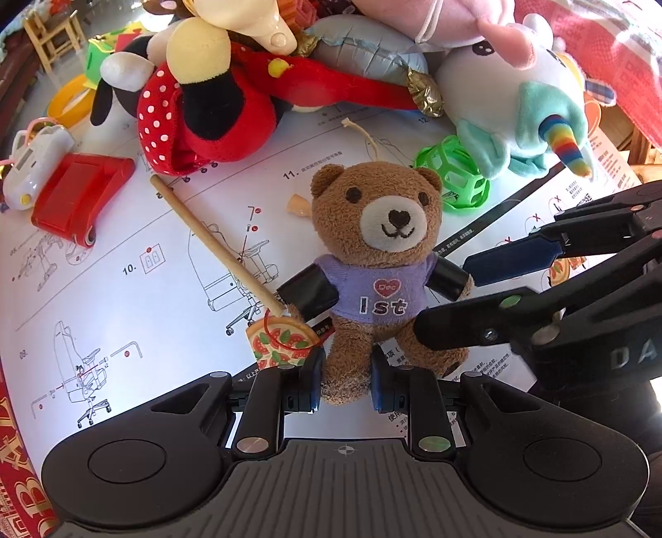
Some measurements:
Could you estimate how far the point at <522, 61> is from the camera?
(a) 6 centimeters (b) 27 centimeters (c) 12 centimeters (d) 3 centimeters
c

How far from the camera would you say the point at <328, 121> is?
(a) 36 centimeters (b) 23 centimeters
b

Work out how much farther the point at <516, 219> lies from the camera than the point at <190, 113> does.
(a) 4 centimeters (b) 8 centimeters
b

Is the distance from the camera to the point at <220, 414> smaller than the distance from the camera to the point at <517, 223>?
(a) No (b) Yes
b

What distance separates the point at <220, 414> from the point at <516, 219>?
(a) 52 centimeters (b) 24 centimeters
b

Next, the distance between the point at <522, 61> and the point at <328, 121>.
(a) 27 centimeters (b) 6 centimeters (c) 16 centimeters (d) 10 centimeters
c

